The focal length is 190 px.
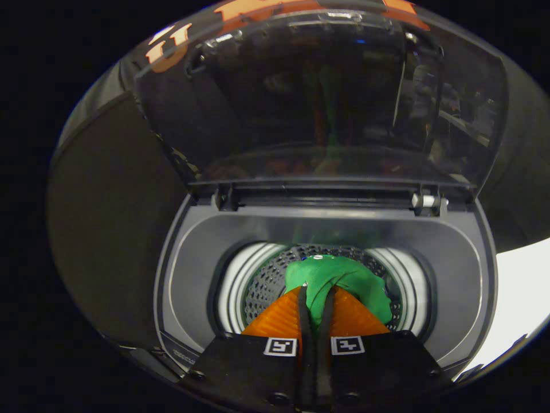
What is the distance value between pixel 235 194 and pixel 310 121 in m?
0.141

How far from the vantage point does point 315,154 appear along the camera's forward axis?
186 mm

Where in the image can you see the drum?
(265, 281)

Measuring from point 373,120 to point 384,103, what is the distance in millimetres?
22

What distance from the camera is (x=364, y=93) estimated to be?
0.119 metres

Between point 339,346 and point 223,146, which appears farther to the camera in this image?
point 223,146

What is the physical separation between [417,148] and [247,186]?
0.674 feet

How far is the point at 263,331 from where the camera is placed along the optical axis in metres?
0.079

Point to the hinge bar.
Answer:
(334, 198)

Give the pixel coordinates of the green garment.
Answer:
(346, 278)

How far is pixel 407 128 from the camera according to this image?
128mm

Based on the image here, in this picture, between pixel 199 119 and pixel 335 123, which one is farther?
pixel 199 119

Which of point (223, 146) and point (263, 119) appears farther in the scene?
point (223, 146)

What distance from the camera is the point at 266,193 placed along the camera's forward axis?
9.42 inches

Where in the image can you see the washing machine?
(185, 270)

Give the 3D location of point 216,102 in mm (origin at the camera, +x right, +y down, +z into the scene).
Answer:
(-69, -124, 163)

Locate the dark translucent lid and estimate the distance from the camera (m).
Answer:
(317, 97), 0.137 m

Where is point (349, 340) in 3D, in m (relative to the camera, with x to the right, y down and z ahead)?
(0.029, 0.069, 0.058)

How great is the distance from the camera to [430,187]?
6.35 inches

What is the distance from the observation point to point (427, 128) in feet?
0.386

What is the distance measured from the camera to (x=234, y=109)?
0.166 meters
